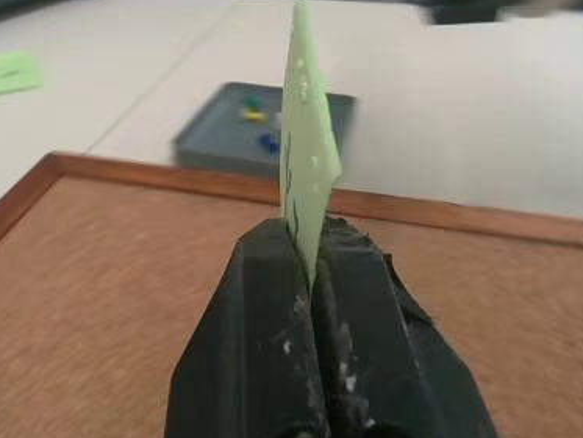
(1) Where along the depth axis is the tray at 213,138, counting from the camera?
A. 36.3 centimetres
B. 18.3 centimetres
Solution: A
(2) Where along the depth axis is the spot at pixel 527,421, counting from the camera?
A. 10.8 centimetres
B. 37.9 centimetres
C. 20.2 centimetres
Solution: C
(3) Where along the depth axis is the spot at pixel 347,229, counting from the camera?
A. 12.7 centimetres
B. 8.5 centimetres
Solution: B
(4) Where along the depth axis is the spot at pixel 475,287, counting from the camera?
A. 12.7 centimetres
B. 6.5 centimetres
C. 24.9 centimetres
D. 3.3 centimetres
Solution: C
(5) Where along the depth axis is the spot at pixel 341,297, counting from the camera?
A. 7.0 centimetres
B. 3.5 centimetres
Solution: A
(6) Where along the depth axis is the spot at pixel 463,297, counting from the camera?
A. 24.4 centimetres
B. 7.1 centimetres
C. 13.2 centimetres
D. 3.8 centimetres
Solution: A
